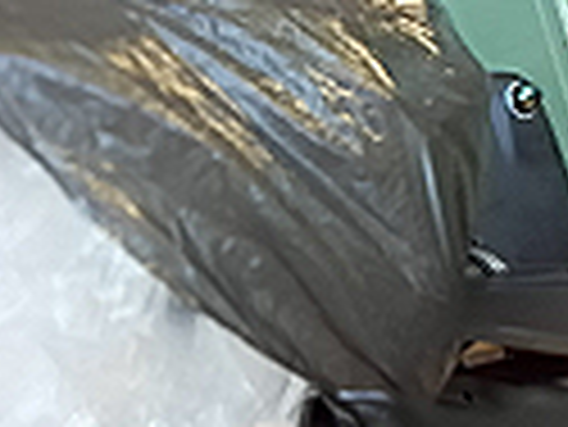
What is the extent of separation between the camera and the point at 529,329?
224 mm

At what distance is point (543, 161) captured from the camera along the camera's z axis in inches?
23.30

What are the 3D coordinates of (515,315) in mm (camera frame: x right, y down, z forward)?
(129, 57, 233)

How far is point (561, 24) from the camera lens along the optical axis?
2.526ft

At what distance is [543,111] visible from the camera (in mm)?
609

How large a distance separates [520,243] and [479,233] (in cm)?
6.6

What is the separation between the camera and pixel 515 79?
0.596 metres

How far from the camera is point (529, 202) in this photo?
0.567 m

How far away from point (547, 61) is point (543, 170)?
0.321 m

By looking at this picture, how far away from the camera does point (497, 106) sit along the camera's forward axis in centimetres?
58.3

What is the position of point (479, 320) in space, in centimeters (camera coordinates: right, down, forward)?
(11.5, 6.3, 24.7)

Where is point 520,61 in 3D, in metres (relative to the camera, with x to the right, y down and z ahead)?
(0.439, -0.284, 0.780)

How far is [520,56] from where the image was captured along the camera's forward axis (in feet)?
2.571

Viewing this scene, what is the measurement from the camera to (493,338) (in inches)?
9.41
